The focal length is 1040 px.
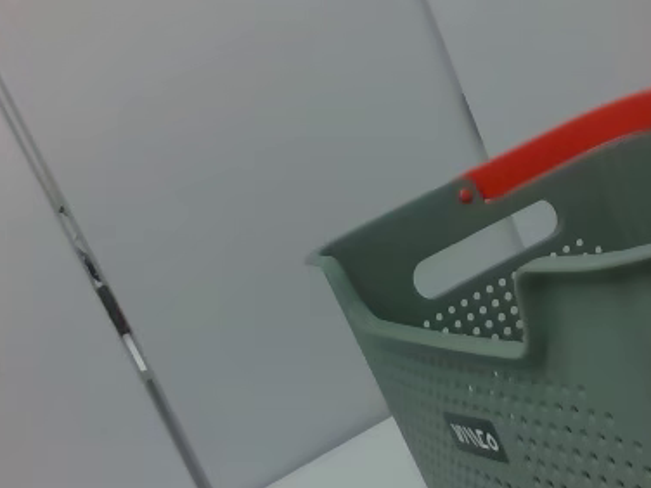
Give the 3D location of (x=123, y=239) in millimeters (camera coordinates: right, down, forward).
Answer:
(-163, -3, 863)

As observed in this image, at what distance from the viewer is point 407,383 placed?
1.801ft

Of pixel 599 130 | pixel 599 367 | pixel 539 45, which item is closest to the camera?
pixel 599 367

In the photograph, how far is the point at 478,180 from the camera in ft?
2.242

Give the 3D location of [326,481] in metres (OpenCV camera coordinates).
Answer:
(0.000, 0.193, 0.839)

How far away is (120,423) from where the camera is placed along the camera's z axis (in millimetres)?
870

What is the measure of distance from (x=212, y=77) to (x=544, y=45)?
0.269m

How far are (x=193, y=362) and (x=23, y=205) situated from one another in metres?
0.185

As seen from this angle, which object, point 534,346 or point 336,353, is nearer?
point 534,346

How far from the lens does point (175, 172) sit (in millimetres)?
871

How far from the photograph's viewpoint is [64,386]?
857 millimetres

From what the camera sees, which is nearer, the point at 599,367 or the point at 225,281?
the point at 599,367

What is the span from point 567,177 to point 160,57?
353 millimetres

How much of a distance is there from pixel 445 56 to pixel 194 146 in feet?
0.772

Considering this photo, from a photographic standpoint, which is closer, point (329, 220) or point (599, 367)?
point (599, 367)

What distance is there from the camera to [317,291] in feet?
2.982

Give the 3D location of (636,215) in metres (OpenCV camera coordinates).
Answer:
(0.208, -0.019, 0.695)

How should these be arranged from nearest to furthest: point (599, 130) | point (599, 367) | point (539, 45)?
point (599, 367) → point (599, 130) → point (539, 45)

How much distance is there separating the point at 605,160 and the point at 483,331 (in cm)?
14.0

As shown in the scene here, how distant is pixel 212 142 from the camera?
2.878 ft

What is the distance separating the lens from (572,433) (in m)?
0.400

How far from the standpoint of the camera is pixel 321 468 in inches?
34.53

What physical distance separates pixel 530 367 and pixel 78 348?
535mm
